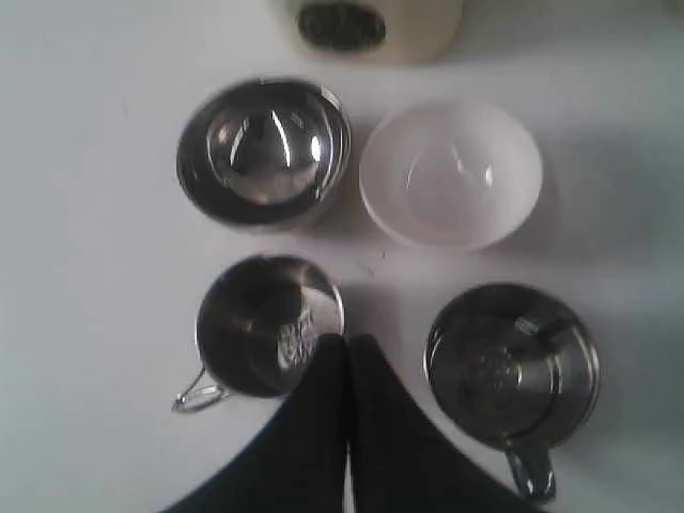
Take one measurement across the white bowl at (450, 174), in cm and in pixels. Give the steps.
True span ≈ 10.1 cm
Edges: (443, 245), (458, 101)
Apparent span = √((458 - 443)² + (245 - 101)²) = 145 px
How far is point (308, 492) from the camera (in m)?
0.06
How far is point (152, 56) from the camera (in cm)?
51.2
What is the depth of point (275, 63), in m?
0.48
